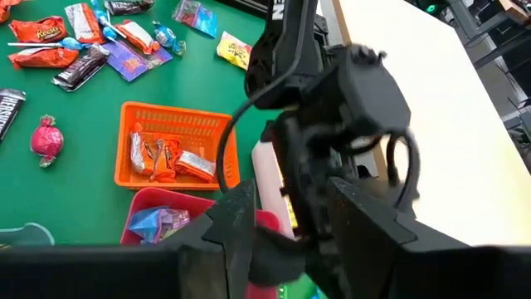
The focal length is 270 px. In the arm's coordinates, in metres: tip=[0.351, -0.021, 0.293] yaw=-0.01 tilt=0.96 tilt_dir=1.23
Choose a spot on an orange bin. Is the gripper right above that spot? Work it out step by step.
Orange bin: pixel (196, 125)
Spot straight below the gripper: (174, 269)
Error right in the image: about -0.006 m (measured in the arm's xy plane; from this camera angle, the point appears right of the landing spot)
Error up in the image: about 0.196 m
Image right, in the arm's axes = (cos(yaw), sin(yaw)) = (cos(-0.01), sin(-0.01)) = (1.000, -0.010)
Image up, in the arm's axes = (-sin(yaw), cos(yaw)) = (0.010, 1.000)
Move = error right * image right + error up * image up = -0.006 * (1.000, -0.010) + 0.196 * (0.010, 1.000) = (-0.004, 0.196) m
New position = tip + move = (0.351, -0.021) + (-0.004, 0.196) = (0.347, 0.175) m
Distance to move = sqrt((-0.004)^2 + 0.196^2) = 0.196 m
Lined up (within 0.02 m)? 0.196 >= 0.02, so no
